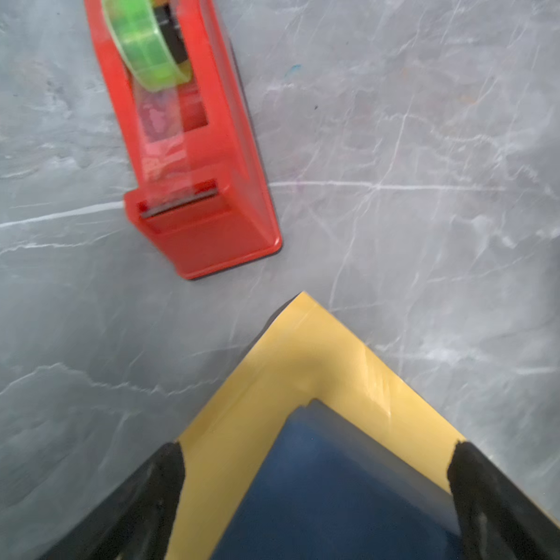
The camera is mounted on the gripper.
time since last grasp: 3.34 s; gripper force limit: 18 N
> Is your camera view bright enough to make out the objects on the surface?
Yes, the scene is lit well enough to make out the objects clearly.
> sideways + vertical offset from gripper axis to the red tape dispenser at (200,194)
left by 4.5 cm, up by 6.2 cm
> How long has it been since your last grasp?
It has been 3.34 s since my last grasp.
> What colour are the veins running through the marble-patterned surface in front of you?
White
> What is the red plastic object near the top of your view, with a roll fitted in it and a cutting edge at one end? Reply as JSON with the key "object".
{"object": "tape dispenser"}
